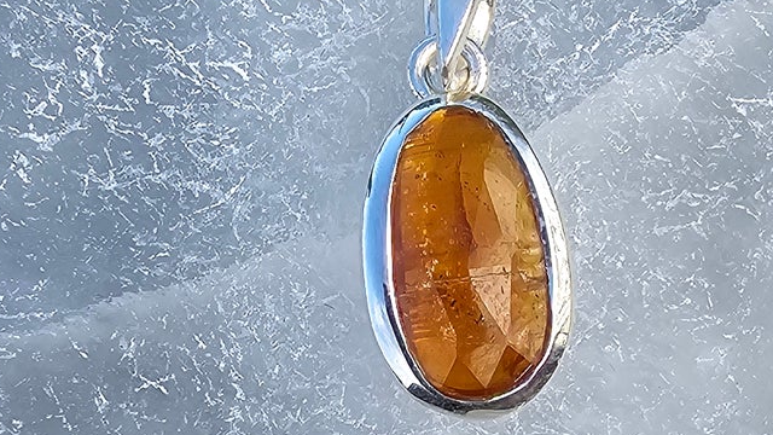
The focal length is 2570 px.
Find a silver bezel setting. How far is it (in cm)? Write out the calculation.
Pixel: (384, 259)
Opposite edges: (440, 98), (484, 413)
Apparent span = sqrt((484 - 440)**2 + (413 - 98)**2) = 318 px
Real span ~ 2.1 cm
Depth = focal length * real span / apparent span = 2570 * 2.1 / 318 = 17.0 cm
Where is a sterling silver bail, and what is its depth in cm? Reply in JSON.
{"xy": [457, 30], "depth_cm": 17.2}
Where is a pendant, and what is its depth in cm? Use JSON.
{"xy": [464, 222], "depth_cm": 16.7}
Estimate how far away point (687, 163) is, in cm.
17.8
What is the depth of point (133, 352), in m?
0.173
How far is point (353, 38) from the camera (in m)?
0.176
